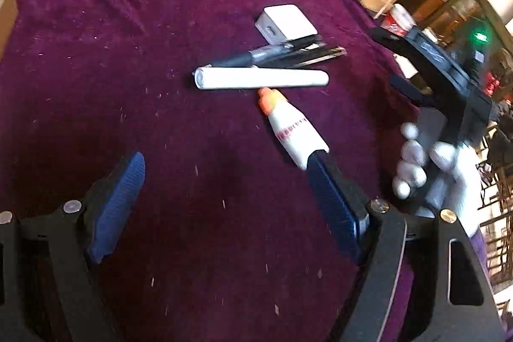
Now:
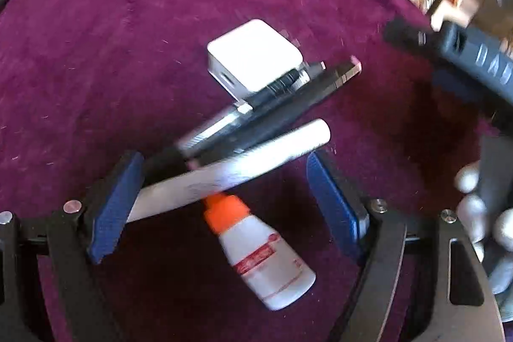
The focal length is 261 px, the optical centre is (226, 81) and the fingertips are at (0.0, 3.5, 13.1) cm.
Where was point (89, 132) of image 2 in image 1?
[172, 35]
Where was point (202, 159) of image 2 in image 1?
[262, 66]
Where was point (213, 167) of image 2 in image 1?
[267, 70]
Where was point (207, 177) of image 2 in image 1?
[263, 75]
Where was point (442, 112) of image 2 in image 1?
[390, 102]
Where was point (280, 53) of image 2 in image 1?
[306, 25]
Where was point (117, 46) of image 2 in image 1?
out of view
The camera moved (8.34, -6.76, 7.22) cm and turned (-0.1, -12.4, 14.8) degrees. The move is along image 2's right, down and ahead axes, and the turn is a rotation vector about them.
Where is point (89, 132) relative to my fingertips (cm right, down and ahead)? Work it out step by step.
In image 1: (172, 35)
Lens distortion: too large to triangulate
Estimated depth ≈ 15.4 cm
Right of the camera ≈ -9.1 cm
Down from the camera ≈ 3.4 cm
Offset = (right, down, depth) − fingertips = (-9.1, 3.4, 15.4) − (0.0, 3.5, 13.1) = (-9.1, -0.1, 2.3) cm
Is that point where the fingertips would close? no
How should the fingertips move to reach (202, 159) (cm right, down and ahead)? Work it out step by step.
In image 1: (262, 66)
Lens distortion: small
Without the rotation = (262, 66) rotated by (0.1, 12.4, -14.8) degrees = (316, 48)
Parallax in x = 316 − 202 = 114 px
Pixels from centre = 316 − 226 = 90 px
Depth = (focal length × move right − pixels from centre × move ahead) ÷ parallax = (261 × 8.34 − 90 × 7.22) ÷ 114 = (2176.74 − 649.8) ÷ 114 = 1526.94 ÷ 114 = 13.4 cm
Right of the camera = (x − centre x) × depth ÷ focal length = (202 − 226) × 13.4 ÷ 261 = -1.2 cm
Down from the camera = (y − centre y) × depth ÷ focal length = (159 − 81) × 13.4 ÷ 261 = 4.0 cm
Offset = (right, down, depth) − fingertips = (-1.2, 4.0, 13.4) − (0.0, 3.5, 13.1) = (-1.2, 0.5, 0.3) cm
Is that point where the fingertips would close? yes
